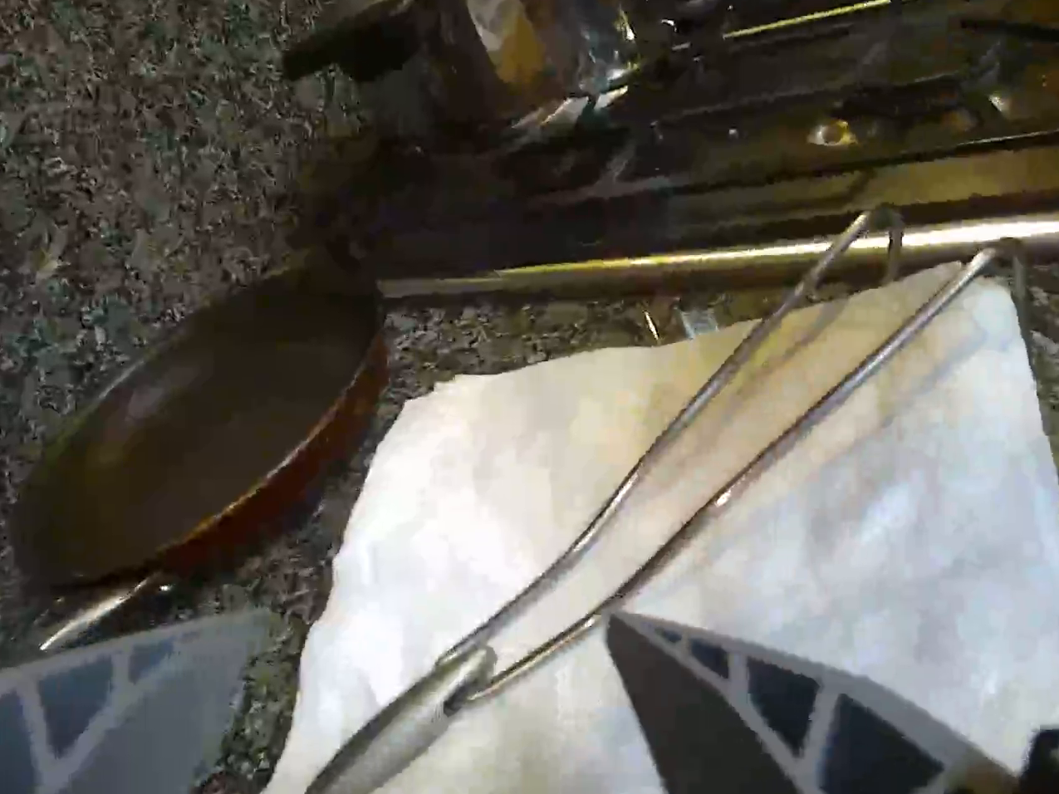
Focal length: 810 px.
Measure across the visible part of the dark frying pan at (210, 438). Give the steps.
Physical size: about 19.7 cm
Edge pixels: (35, 582), (378, 302)
Size in the image = sqrt((378 - 35)^2 + (582 - 302)^2) = 443 px
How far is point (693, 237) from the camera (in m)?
0.347
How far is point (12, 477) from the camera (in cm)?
46.1
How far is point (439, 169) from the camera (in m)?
0.486
